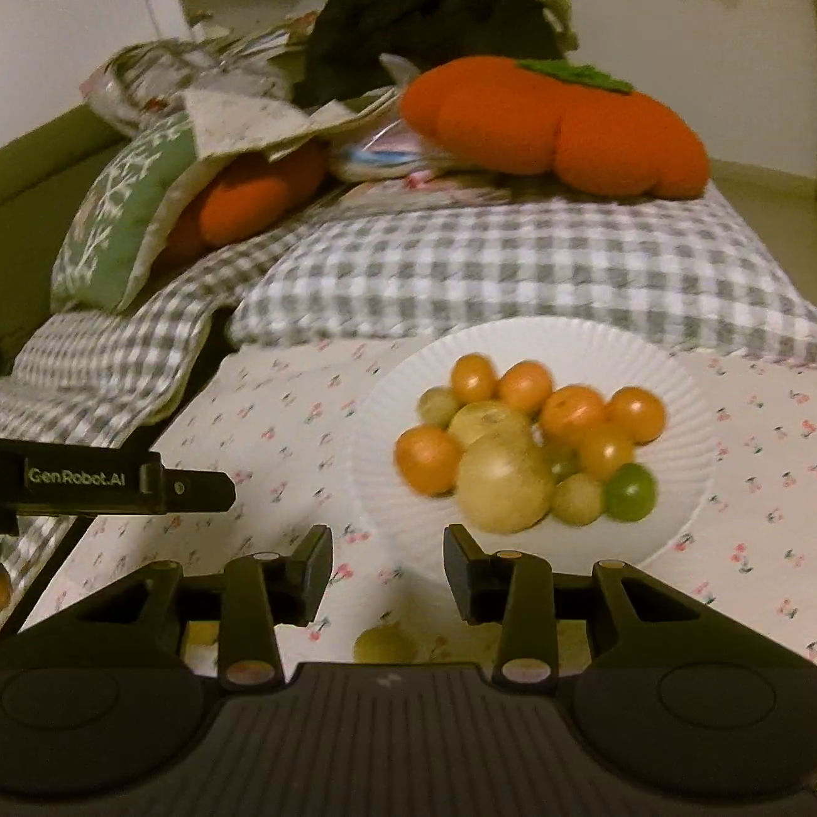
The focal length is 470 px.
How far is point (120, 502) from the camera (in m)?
0.131
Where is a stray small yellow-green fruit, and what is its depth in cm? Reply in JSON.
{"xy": [382, 643], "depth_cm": 20.2}
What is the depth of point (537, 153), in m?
0.363
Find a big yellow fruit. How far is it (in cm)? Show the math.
Location: (504, 484)
Opposite edges: (456, 478), (554, 493)
Apparent span = sqrt((554 - 456)^2 + (493 - 478)^2) = 99 px
Actual span ≈ 4.8 cm
Distance = focal length * actual span / apparent span = 470 * 4.8 / 99 = 22.8 cm
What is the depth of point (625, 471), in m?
0.198
